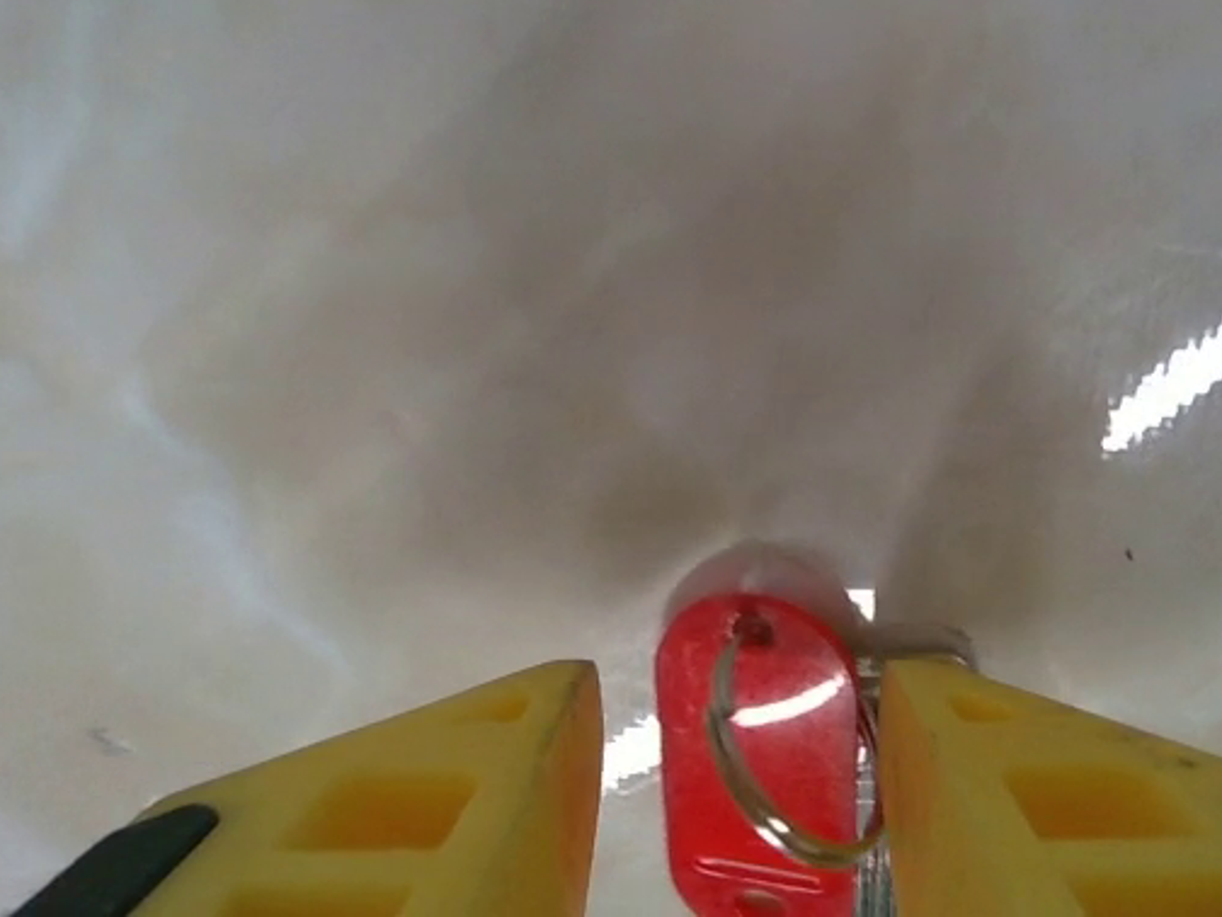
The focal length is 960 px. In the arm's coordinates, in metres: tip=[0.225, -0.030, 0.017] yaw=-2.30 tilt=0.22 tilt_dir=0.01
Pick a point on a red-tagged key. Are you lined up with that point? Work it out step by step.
Red-tagged key: at (747, 775)
Going straight down, the gripper lands at: (750, 664)
Offset right in the image: about -0.001 m
Offset up in the image: about -0.014 m
Image right, in the arm's axes = (cos(yaw), sin(yaw)) = (cos(-2.30), sin(-2.30)) = (-0.666, -0.746)
Image up, in the arm's axes = (-sin(yaw), cos(yaw)) = (0.746, -0.666)
Move = offset right * image right + offset up * image up = -0.001 * (-0.666, -0.746) + (-0.014) * (0.746, -0.666) = (-0.010, 0.010) m
Goal = tip + move = (0.225, -0.030) + (-0.010, 0.010) = (0.215, -0.020) m
Distance to move = sqrt((-0.010)^2 + 0.010^2) = 0.014 m
Lined up (within 0.02 m)? 0.014 < 0.02, so yes
